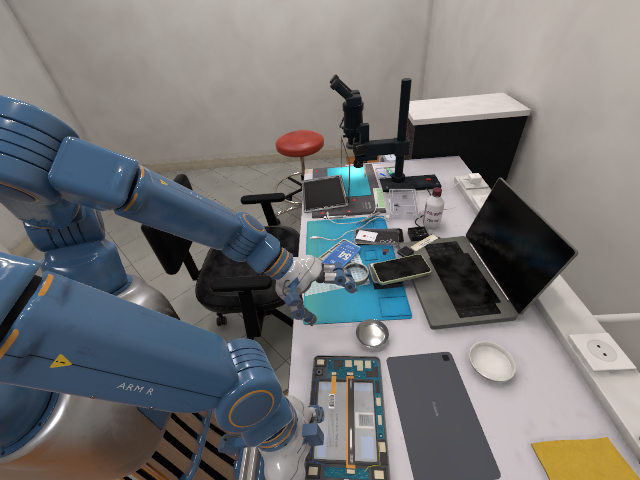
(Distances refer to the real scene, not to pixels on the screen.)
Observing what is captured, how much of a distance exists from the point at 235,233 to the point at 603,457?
0.750 metres

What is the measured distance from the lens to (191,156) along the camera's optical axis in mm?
3240

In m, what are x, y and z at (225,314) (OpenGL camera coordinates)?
(-0.550, -0.433, -1.811)

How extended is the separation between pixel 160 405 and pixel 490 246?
2.860 feet

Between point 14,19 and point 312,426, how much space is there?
3.751m

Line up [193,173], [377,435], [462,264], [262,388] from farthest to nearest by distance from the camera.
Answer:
[193,173], [462,264], [377,435], [262,388]

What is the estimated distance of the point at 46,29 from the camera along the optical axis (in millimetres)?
2528

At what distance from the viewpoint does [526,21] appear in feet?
4.367

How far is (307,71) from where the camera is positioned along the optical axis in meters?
2.730

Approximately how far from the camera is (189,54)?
2645 millimetres

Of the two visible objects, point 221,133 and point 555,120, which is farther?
point 221,133

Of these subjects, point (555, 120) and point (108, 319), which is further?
point (555, 120)

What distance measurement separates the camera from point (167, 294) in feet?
6.466

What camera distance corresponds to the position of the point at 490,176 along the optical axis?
151.8 cm

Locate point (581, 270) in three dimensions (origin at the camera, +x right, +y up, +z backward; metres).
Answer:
(0.942, -0.110, -1.122)

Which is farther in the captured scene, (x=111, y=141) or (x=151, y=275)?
(x=111, y=141)

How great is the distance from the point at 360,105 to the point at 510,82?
2.747 ft

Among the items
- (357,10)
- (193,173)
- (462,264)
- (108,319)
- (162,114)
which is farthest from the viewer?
(193,173)

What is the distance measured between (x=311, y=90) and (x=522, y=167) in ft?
6.589

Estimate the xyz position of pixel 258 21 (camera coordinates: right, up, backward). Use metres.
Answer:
(-0.493, 1.753, -2.497)

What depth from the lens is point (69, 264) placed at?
0.614m

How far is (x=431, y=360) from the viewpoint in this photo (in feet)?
2.323

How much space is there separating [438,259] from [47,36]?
3.521 m
